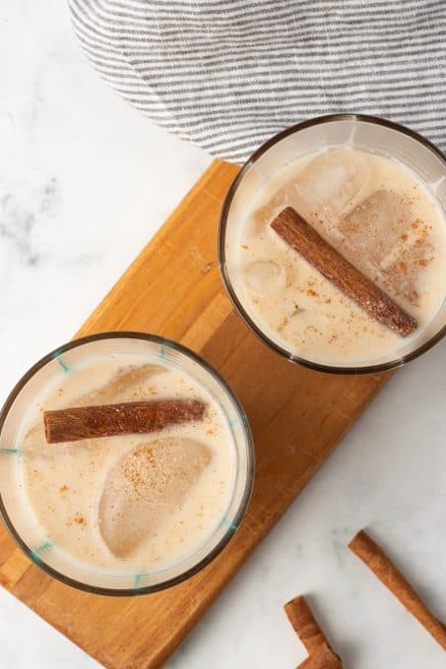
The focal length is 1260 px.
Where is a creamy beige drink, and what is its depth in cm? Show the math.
Location: (126, 469)
Endpoints: (51, 381), (195, 550)
Size in the image = sqrt((195 - 51)**2 + (550 - 381)**2) = 222 px
True size ~ 8.1 cm
Distance from the camera = focal length * true size / size in the image = 1260 * 8.1 / 222 = 46.0 cm
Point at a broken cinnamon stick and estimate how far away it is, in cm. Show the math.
Location: (118, 418)
Endpoints: (45, 428), (205, 406)
Size in the image = sqrt((205 - 45)**2 + (428 - 406)**2) = 162 px
True size ~ 5.8 cm
Distance from the camera = focal length * true size / size in the image = 1260 * 5.8 / 162 = 45.1 cm
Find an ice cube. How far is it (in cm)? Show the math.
Location: (148, 490)
Endpoints: (104, 541), (192, 440)
Size in the image = sqrt((192 - 104)**2 + (541 - 440)**2) = 134 px
True size ~ 4.8 cm
Distance from the camera = focal length * true size / size in the image = 1260 * 4.8 / 134 = 45.1 cm
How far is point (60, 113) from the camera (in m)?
0.529
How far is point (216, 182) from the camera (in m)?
0.491
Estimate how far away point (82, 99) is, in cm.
52.8
